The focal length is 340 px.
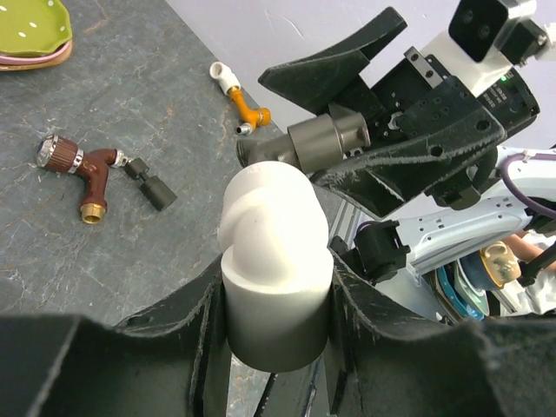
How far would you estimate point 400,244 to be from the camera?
0.54m

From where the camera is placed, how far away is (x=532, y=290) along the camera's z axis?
138.0 centimetres

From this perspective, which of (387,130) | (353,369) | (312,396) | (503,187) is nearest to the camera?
(353,369)

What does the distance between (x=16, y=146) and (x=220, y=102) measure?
1.285ft

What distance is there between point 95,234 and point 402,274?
0.70 metres

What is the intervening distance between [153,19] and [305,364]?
29.78 inches

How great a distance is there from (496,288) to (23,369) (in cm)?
103.2

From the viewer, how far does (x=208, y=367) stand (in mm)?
78

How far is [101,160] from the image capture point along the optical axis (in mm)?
397

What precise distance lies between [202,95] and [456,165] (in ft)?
1.78

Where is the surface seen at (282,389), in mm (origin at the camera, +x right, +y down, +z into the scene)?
(0, 230, 432)

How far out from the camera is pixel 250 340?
0.10m

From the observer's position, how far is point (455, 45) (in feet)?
0.83

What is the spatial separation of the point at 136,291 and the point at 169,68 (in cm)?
43.7

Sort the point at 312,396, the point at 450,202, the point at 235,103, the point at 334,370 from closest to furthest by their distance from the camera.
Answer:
the point at 334,370
the point at 450,202
the point at 312,396
the point at 235,103

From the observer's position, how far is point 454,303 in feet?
2.86

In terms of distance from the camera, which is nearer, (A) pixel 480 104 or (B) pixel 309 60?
(A) pixel 480 104

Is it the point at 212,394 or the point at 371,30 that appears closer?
the point at 212,394

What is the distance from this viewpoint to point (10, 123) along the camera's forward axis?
0.37 m

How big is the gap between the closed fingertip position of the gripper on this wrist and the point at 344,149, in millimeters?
106

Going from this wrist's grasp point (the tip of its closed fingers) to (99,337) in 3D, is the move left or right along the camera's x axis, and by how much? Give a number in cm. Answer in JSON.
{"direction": "left", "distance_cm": 1.8}

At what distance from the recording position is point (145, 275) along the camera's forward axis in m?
0.39

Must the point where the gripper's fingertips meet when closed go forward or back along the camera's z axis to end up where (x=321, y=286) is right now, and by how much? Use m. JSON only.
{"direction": "back", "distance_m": 0.049}

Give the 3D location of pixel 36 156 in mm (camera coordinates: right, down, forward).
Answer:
(-269, -58, 369)

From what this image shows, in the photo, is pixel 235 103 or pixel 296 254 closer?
pixel 296 254

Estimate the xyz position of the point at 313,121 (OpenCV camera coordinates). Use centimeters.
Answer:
(2.0, -5.8, 22.2)

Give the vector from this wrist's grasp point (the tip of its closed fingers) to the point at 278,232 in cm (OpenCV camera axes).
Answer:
(0.0, -1.2, -5.2)
